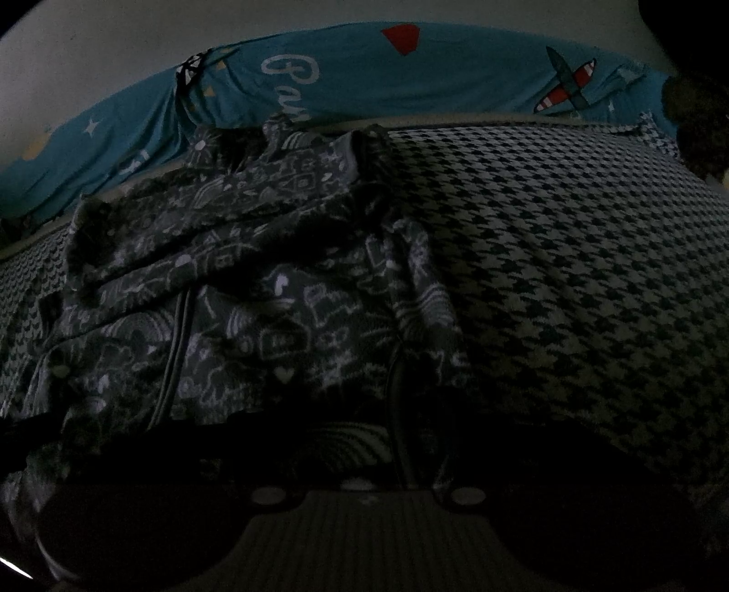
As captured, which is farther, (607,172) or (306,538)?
(607,172)

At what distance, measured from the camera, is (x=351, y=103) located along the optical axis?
438 millimetres

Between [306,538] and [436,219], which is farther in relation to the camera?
[436,219]

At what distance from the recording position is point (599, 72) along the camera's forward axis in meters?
0.427

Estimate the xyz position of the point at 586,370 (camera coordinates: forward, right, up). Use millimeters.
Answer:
(173, 131, -34)

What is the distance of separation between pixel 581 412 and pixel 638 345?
78 mm

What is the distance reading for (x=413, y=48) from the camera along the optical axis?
0.405m

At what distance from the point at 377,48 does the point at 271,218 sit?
1.179ft

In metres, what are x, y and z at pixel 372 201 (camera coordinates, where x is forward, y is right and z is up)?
(0.250, 0.002, 0.086)

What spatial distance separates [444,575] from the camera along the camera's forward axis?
3.8 cm

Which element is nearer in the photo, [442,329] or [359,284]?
[442,329]

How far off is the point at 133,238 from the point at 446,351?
0.335m

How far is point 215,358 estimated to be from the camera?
0.599 feet

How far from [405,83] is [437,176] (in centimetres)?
23.0

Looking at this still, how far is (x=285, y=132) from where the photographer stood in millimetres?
370

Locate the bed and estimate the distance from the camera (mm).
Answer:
(562, 235), 263 mm

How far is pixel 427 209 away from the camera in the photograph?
301mm

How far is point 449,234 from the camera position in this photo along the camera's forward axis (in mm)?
275
